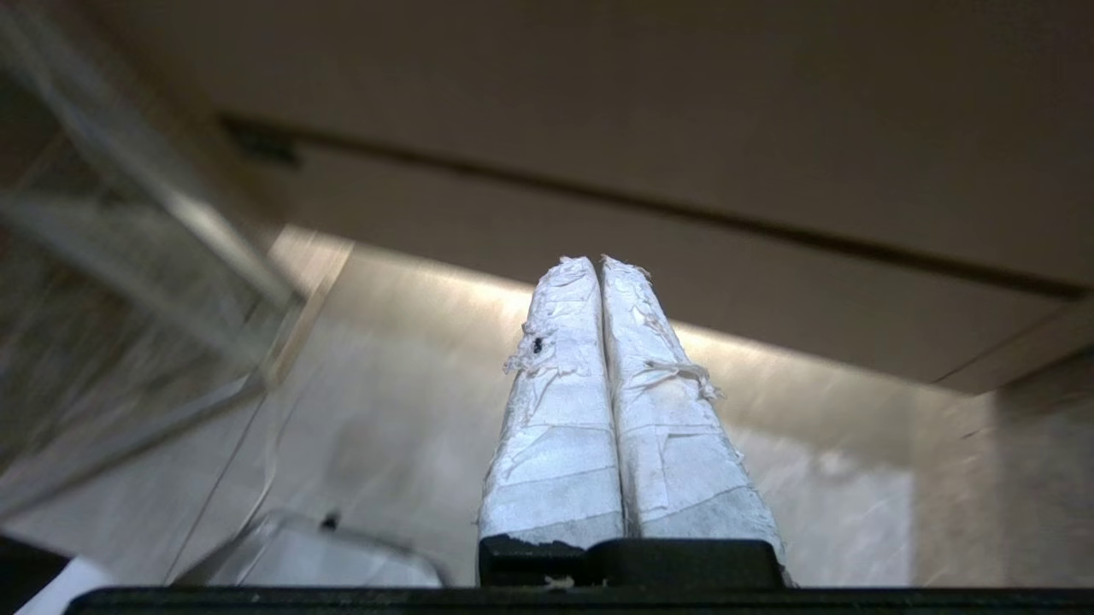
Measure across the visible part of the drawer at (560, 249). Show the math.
Physical size: about 97.0 cm
Edges: (290, 193), (999, 342)
Apparent size = sqrt((999 - 290)^2 + (342 - 193)^2) = 724 px
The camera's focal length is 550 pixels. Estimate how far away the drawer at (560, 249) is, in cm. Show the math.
Distance = focal length * physical size / apparent size = 550 * 97.0 / 724 = 73.7 cm
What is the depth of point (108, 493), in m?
1.00
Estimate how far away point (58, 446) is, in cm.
103.0
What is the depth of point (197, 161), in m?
0.77
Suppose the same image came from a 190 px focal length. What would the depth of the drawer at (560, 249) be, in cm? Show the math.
Distance = focal length * physical size / apparent size = 190 * 97.0 / 724 = 25.5 cm
